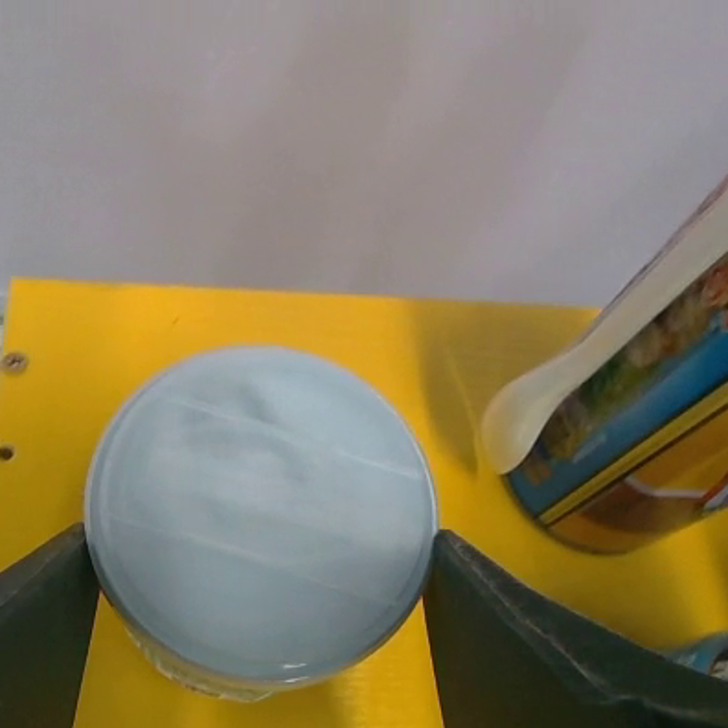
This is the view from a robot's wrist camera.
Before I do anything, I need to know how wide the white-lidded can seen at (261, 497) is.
2.6 inches
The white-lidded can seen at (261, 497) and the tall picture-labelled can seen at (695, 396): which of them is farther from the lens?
the tall picture-labelled can
